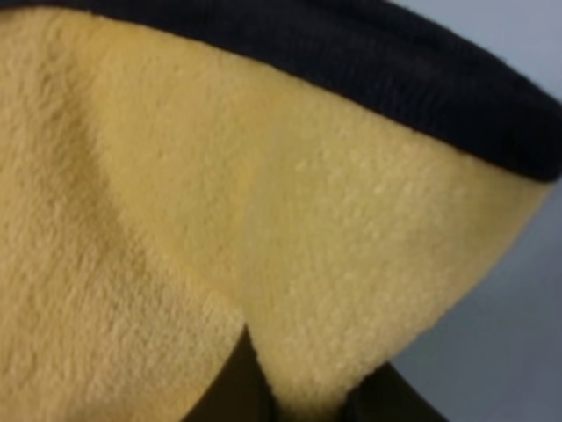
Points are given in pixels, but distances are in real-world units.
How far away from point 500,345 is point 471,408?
0.086 m

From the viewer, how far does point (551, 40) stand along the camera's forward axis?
5.90 inches

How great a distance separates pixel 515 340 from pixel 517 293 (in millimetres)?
78

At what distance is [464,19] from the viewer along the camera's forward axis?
0.479ft

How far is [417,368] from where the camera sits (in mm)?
173

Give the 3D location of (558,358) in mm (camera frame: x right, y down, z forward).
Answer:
(48, 25, 92)

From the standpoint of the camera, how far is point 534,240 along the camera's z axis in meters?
0.164

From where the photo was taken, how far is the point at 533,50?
150 mm

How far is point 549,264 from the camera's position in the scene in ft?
0.550

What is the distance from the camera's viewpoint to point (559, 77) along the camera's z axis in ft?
0.502

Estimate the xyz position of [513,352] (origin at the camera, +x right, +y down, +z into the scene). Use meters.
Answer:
(0.043, 0.025, 0.098)

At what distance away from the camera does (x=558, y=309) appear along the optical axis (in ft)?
0.566

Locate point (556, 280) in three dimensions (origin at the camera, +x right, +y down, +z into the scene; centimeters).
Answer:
(8.8, 2.1, 16.9)

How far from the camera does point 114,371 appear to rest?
0.108m
